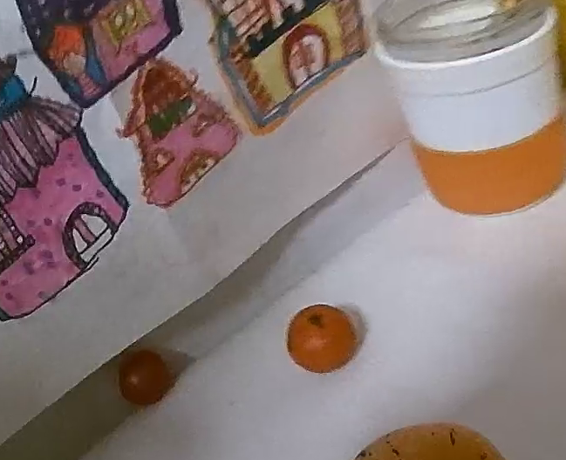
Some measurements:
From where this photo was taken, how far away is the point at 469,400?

~0.233 meters

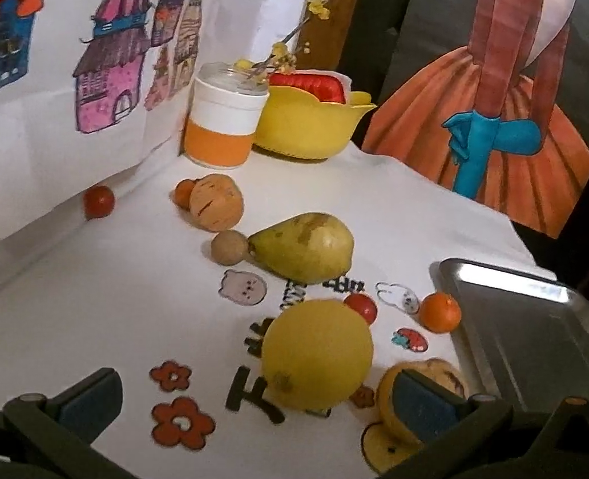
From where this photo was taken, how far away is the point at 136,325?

~0.227 meters

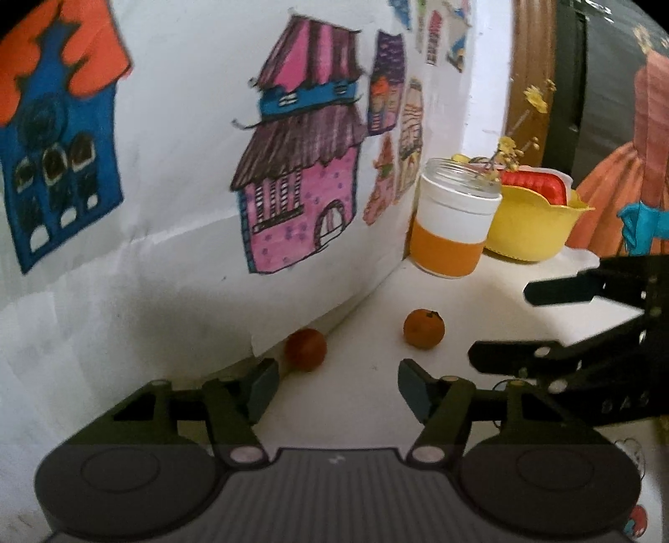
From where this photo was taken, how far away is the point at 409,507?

~0.043 meters

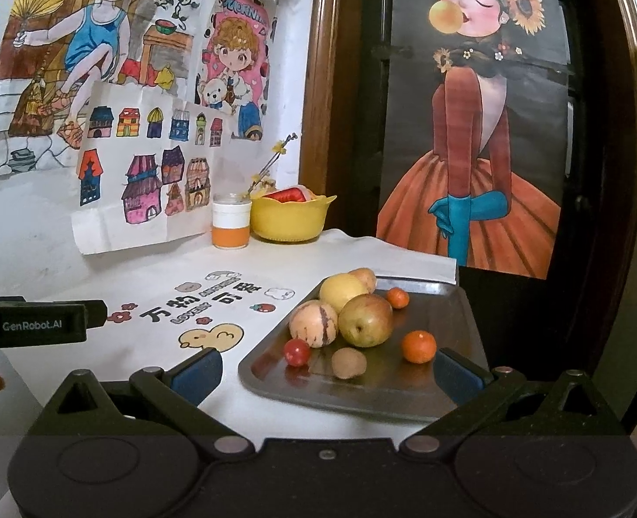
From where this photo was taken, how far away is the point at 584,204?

~0.769 meters

